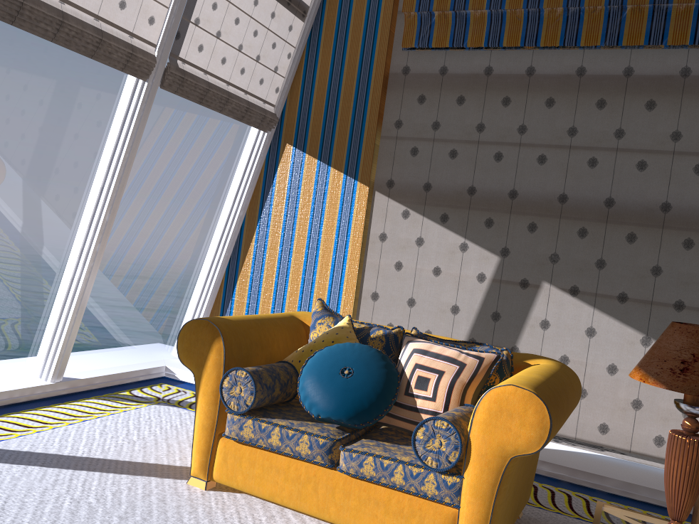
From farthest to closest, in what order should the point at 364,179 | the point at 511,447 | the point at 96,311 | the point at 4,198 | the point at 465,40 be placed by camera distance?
the point at 96,311, the point at 4,198, the point at 364,179, the point at 465,40, the point at 511,447

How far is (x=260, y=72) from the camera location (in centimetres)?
502

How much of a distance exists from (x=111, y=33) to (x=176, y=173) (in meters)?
26.2

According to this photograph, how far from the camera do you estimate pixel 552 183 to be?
4477 mm

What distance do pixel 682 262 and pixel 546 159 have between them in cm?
114

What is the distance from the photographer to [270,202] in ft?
17.8

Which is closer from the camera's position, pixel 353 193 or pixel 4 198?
pixel 353 193

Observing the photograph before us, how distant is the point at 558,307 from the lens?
443 cm

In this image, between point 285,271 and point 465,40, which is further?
point 285,271

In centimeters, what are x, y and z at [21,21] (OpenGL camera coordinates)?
(-166, 122, -322)

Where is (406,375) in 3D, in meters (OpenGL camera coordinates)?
(0.27, -0.53, -2.95)

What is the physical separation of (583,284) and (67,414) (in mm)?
3491

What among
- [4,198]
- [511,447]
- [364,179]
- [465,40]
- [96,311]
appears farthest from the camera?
[96,311]

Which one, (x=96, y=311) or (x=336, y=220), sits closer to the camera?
(x=336, y=220)

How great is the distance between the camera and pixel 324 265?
5.18 metres

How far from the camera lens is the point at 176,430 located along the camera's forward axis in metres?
3.91

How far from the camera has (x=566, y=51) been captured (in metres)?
4.47

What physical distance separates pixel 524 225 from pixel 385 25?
77.0 inches

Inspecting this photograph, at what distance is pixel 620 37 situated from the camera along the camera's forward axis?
426 centimetres

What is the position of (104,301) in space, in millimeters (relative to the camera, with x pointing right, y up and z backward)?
(-10679, -1738, -27662)

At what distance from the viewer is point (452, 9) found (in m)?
4.68

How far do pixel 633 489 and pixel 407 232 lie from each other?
234cm

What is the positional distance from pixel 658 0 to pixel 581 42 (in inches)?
20.6
